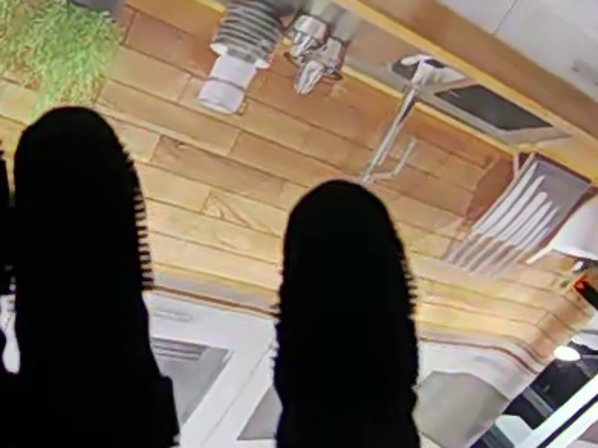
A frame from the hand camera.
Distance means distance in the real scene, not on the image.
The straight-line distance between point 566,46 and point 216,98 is 41.8 cm.
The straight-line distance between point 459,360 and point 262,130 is 55.0 cm.
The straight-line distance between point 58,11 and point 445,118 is 45.7 cm.
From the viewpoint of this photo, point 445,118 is 91.6 cm away.
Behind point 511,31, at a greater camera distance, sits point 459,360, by 29.6 cm.
